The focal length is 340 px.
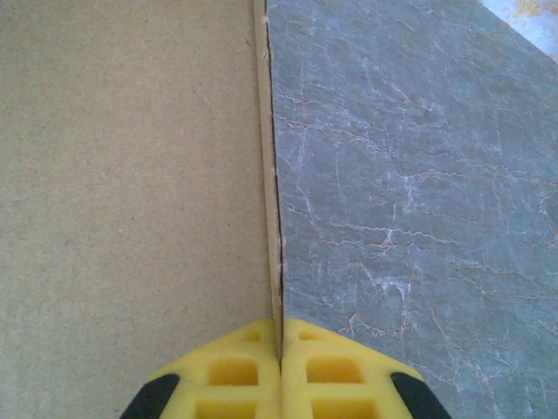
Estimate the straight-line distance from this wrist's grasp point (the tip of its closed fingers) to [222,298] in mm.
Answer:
59

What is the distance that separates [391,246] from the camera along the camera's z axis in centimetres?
19.9

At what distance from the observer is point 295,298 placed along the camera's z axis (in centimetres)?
16.3

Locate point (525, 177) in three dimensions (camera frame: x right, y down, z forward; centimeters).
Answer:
(20.5, -2.4, 28.5)

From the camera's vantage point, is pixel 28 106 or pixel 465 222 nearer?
pixel 28 106

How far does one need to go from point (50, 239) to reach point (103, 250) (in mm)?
19

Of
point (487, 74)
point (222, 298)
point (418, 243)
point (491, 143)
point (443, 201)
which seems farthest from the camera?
point (487, 74)

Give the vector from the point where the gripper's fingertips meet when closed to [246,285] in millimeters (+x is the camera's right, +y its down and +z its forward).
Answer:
(-17, 0, 60)

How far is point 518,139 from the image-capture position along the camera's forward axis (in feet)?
0.996

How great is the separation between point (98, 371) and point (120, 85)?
0.125 m

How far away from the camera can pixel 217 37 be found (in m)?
0.204

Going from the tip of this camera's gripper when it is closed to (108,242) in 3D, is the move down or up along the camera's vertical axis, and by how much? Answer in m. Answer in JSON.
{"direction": "up", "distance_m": 0.021}

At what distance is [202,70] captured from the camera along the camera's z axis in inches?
7.43

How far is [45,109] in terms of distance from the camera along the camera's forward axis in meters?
0.147

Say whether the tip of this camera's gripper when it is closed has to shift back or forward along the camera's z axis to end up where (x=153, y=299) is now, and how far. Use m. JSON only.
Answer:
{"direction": "forward", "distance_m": 0.043}

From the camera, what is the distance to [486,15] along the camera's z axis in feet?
1.232

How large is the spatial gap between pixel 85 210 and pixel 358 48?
220mm

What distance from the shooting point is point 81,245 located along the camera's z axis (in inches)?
5.27

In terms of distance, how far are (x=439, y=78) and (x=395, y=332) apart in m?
0.220

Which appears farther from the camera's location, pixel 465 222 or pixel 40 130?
pixel 465 222

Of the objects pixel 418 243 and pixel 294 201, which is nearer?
pixel 294 201

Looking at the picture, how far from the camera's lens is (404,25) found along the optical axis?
0.298m

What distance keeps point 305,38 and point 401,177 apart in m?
0.117

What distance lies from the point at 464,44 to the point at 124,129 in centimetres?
32.8

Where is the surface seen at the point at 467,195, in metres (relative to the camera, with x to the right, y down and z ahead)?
(0.134, -0.008, 0.245)

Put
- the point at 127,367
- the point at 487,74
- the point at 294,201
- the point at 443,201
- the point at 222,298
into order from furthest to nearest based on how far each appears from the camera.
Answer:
the point at 487,74 → the point at 443,201 → the point at 294,201 → the point at 222,298 → the point at 127,367

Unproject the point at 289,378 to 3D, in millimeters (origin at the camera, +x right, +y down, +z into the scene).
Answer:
(1, 31, 62)
